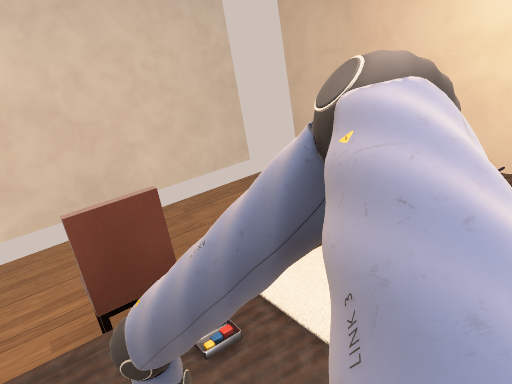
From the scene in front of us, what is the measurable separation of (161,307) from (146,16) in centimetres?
499.4

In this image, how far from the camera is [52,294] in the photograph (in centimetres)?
304.6

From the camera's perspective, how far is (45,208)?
14.790 ft

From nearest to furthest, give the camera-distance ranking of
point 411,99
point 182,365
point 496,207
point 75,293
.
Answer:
1. point 496,207
2. point 411,99
3. point 182,365
4. point 75,293

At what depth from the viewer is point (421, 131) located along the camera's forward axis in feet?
0.712

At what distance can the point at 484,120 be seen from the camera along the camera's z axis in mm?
2570

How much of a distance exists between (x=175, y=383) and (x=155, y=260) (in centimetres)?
147.3

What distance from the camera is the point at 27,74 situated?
163.73 inches

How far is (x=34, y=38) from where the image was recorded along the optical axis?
4.131 meters

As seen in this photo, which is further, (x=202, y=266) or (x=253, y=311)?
(x=253, y=311)

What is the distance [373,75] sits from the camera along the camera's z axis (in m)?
0.286

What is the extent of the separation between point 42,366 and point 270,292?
0.693 meters

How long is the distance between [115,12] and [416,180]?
5.111m

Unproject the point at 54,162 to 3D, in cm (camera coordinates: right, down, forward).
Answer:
(-233.0, -34.1, 446.7)

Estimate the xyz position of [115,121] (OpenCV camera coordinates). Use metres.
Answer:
(-1.728, -0.867, 4.752)

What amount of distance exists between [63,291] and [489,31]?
3521 millimetres

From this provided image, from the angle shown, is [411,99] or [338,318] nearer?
[338,318]

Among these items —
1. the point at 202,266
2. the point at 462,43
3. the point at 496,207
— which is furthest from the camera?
the point at 462,43

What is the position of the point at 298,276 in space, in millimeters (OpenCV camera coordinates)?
(142, 283, 1292)

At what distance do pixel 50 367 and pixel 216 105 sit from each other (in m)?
4.695

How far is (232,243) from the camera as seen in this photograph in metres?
0.378

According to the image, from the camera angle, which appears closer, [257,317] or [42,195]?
[257,317]

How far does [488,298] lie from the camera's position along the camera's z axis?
0.421ft
